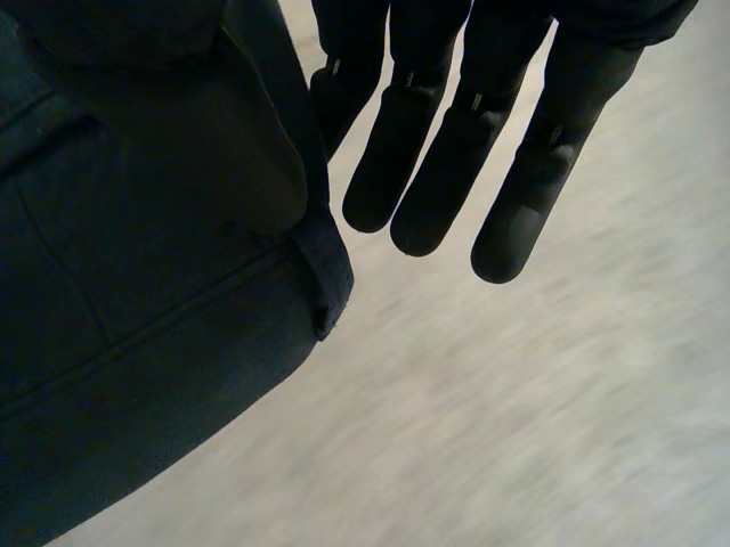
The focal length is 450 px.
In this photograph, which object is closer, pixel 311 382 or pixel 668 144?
pixel 311 382

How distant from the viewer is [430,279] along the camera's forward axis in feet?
2.009

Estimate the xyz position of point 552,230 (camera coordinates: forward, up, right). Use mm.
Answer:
(683, 60, 292)

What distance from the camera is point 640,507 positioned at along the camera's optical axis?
648 mm

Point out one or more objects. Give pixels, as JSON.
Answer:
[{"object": "garment", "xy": [137, 319]}]

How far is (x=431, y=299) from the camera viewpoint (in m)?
0.609

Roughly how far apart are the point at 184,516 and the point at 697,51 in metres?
1.127

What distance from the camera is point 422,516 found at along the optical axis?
557 mm

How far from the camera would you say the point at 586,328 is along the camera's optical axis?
0.672 metres

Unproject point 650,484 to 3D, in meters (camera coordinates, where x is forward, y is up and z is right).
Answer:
(0.659, -0.319, 0.429)

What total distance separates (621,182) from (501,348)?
1.190ft

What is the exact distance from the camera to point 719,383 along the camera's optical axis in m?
0.729

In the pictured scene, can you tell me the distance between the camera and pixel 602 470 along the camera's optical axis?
64.0 centimetres

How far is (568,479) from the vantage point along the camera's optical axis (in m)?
0.622

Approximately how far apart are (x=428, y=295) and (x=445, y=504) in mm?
267

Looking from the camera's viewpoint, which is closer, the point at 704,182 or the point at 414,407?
the point at 414,407

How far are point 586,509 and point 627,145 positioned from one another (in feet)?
1.901

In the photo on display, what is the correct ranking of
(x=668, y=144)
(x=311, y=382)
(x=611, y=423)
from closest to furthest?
1. (x=311, y=382)
2. (x=611, y=423)
3. (x=668, y=144)
